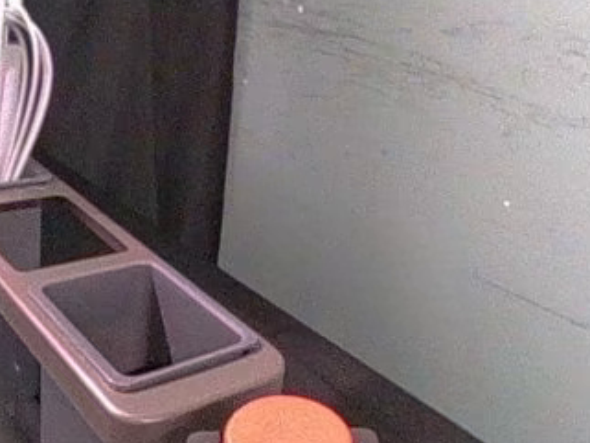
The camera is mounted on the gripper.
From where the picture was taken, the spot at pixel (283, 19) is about 0.912 meters away.
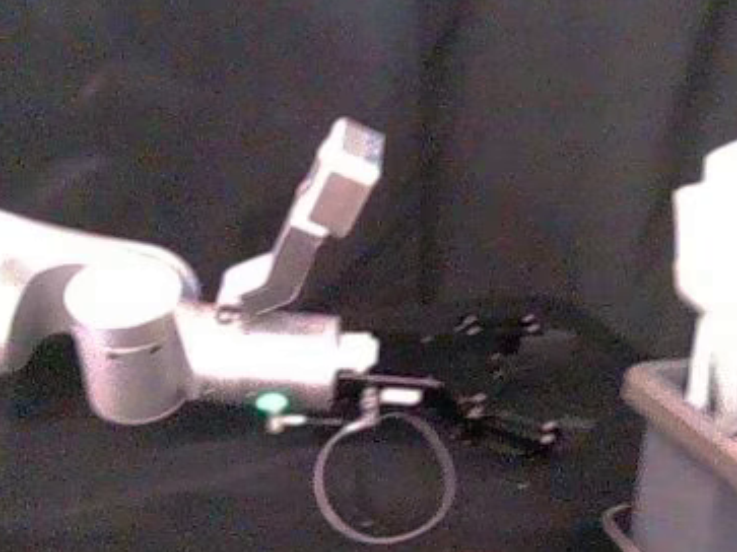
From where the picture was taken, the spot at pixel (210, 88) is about 0.810 meters away.
